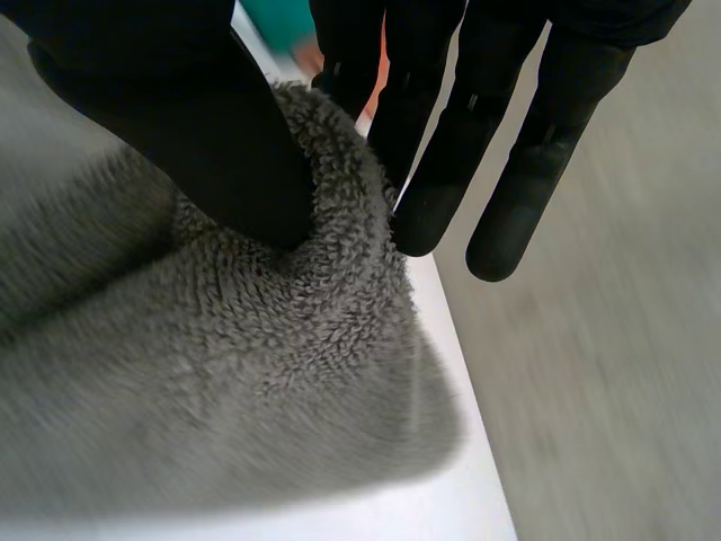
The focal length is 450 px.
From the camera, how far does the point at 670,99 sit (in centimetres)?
59.9

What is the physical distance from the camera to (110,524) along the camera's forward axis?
160mm

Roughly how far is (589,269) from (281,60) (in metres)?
0.47

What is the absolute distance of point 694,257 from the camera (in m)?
0.54

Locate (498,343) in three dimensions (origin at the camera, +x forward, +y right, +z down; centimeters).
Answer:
(63.6, 20.3, 10.9)

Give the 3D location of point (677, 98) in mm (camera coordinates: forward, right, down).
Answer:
(595, 434, -228)

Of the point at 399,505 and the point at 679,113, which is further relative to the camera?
the point at 679,113

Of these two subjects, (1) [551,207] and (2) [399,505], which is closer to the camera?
(2) [399,505]

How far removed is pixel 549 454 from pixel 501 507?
91 millimetres

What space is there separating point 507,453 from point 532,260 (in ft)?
0.88

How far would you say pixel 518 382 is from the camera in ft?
2.00

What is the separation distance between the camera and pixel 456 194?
0.447ft

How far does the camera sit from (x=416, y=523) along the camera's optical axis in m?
0.34

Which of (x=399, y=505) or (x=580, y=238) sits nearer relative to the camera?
(x=399, y=505)

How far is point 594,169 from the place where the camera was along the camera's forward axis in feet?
2.06

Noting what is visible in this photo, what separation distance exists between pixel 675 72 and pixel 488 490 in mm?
609

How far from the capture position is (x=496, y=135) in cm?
71.6
